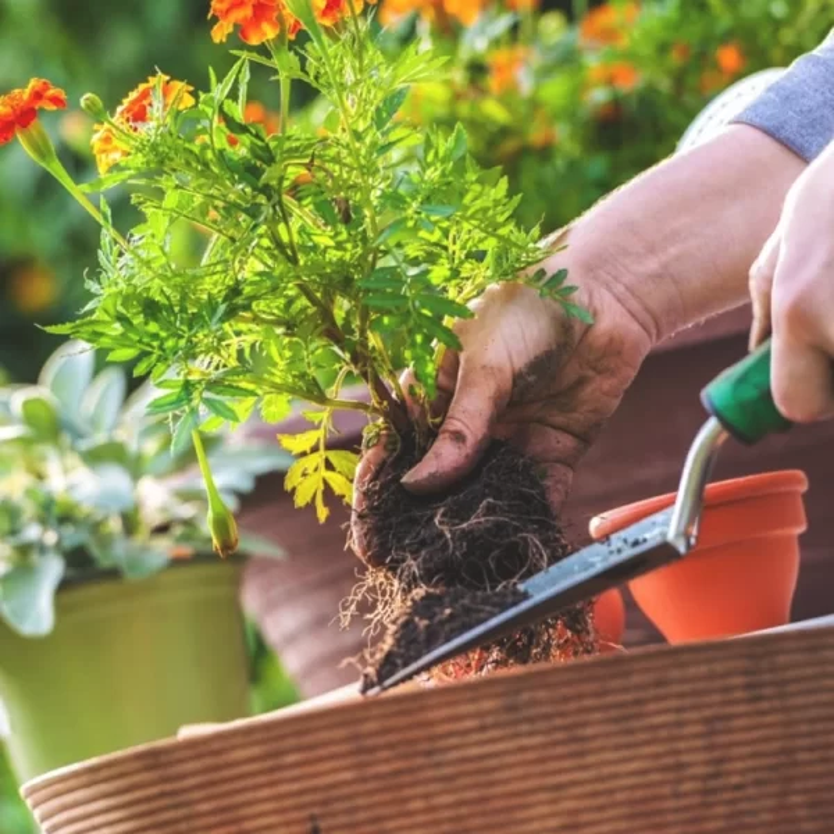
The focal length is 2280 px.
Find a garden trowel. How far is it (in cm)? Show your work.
Pixel: (644, 537)
Endpoints: (373, 691), (769, 399)
Size in the image = √((769 − 373)² + (691 − 399)²) = 492 px
Real size ≈ 21.0 cm
Depth = focal length × real size / size in the image = 2280 × 21.0 / 492 = 97.3 cm
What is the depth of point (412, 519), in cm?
114.8
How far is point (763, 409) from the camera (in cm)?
97.2
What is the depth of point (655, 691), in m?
0.899
